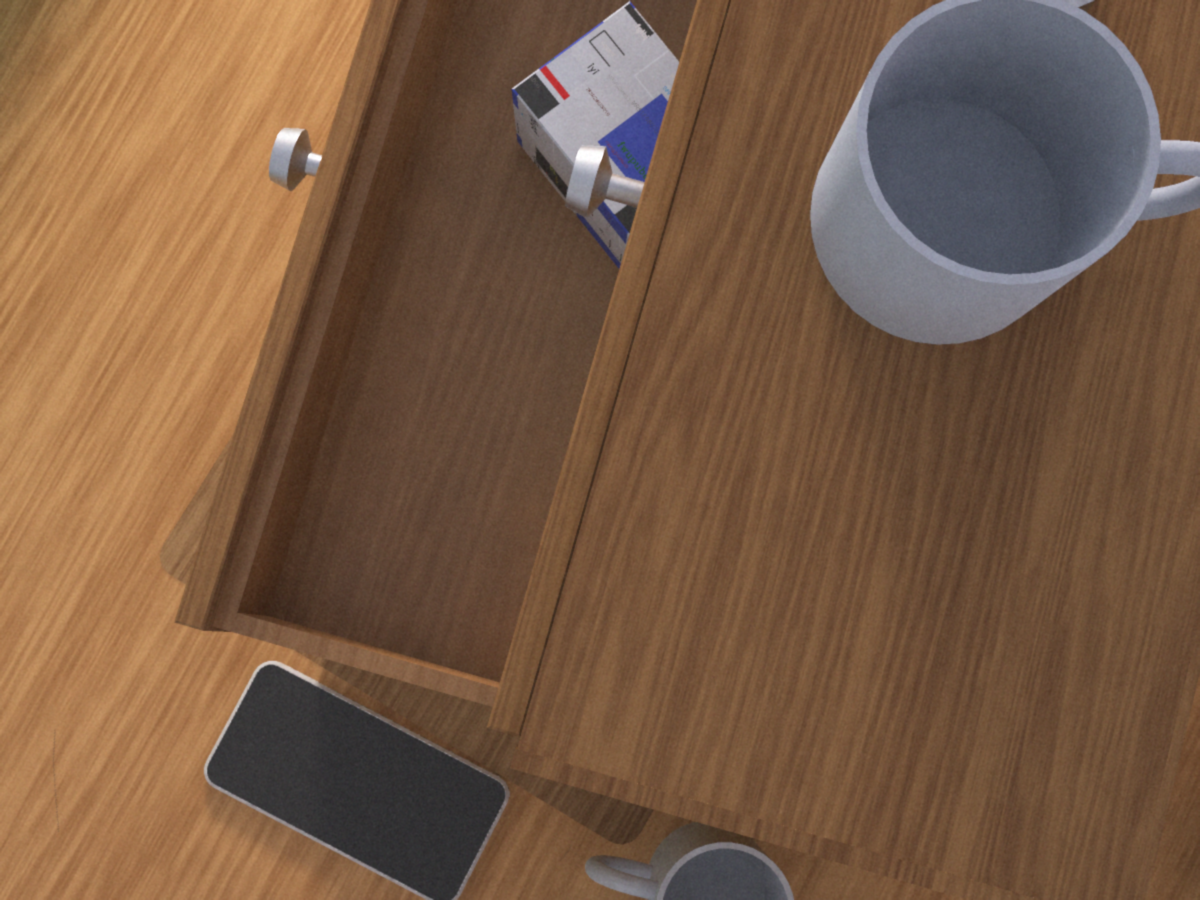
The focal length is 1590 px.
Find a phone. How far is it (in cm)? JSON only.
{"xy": [357, 782], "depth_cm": 88.6}
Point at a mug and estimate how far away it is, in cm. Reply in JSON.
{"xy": [990, 167], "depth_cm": 55.2}
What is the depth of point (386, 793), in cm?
88.5
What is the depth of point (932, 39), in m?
0.491
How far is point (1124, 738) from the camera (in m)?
0.532
